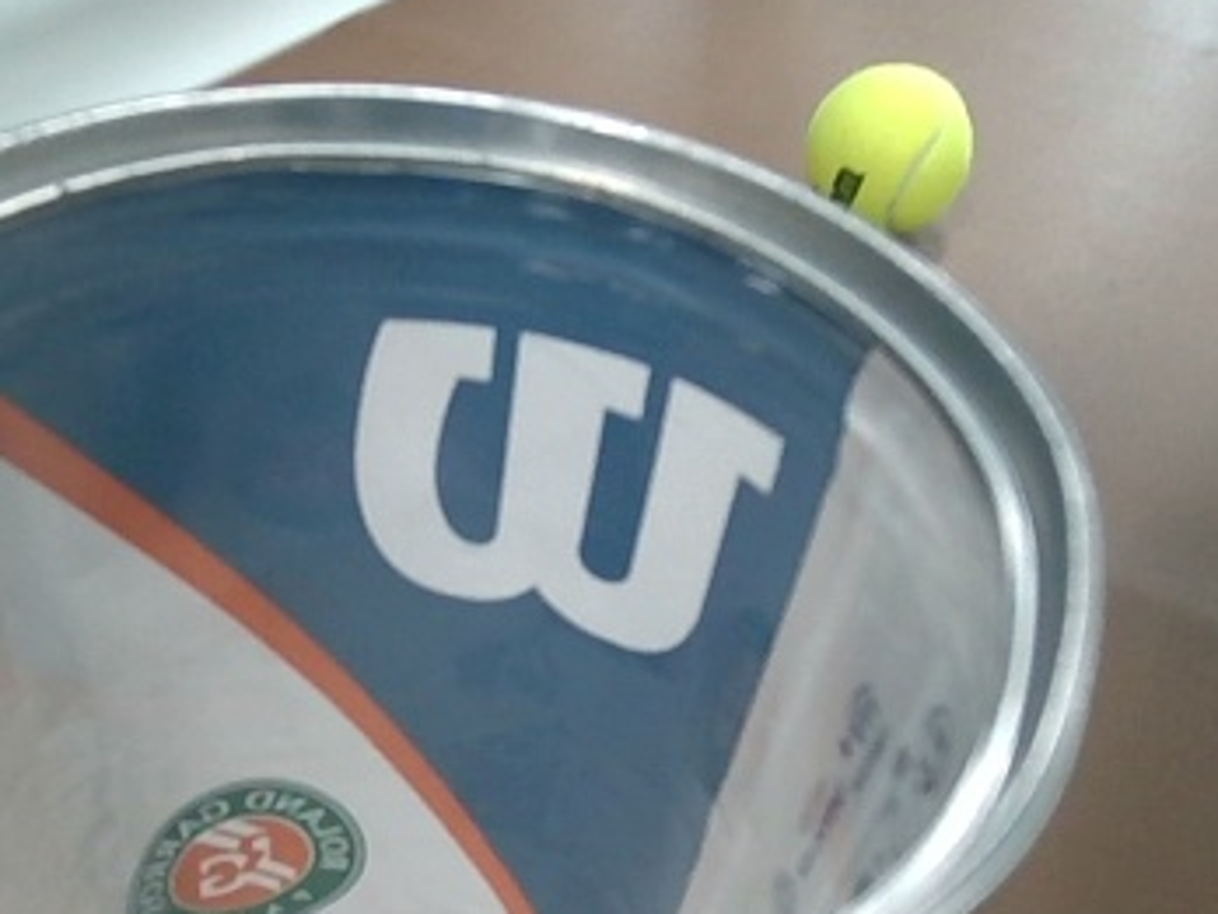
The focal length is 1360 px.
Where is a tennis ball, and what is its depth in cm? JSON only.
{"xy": [887, 134], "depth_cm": 54.8}
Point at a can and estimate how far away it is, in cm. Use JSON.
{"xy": [344, 649], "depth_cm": 13.9}
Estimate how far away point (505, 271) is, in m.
0.12
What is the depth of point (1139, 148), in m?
0.66
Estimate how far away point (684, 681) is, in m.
0.13
